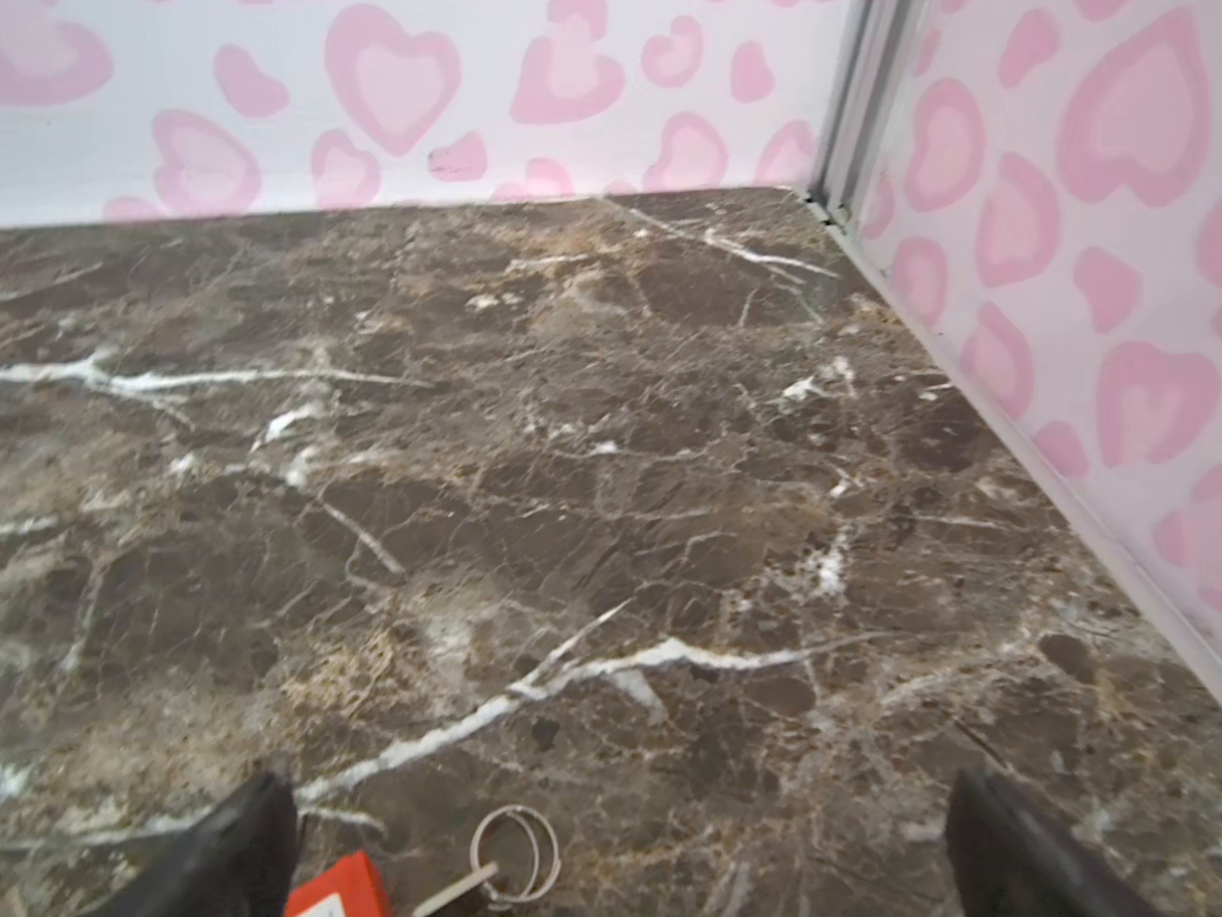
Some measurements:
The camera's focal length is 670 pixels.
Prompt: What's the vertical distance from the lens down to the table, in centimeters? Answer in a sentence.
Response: It's 19.4 centimeters up.

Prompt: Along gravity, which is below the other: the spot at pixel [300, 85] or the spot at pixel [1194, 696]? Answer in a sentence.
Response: It's the spot at pixel [1194, 696].

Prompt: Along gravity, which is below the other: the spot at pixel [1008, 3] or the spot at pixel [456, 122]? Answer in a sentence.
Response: It's the spot at pixel [456, 122].

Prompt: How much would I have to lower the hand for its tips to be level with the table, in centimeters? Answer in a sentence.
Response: The drop is 9.3 centimeters.

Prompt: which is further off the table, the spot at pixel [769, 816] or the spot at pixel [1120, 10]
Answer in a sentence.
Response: The spot at pixel [1120, 10] is higher.

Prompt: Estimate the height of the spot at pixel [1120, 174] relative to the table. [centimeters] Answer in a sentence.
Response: It's 7.4 centimeters up.

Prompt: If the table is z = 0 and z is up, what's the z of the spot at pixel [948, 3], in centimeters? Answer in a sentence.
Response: It's 10.2 centimeters up.

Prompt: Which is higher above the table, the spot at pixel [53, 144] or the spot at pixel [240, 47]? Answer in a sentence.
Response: The spot at pixel [240, 47] is higher.

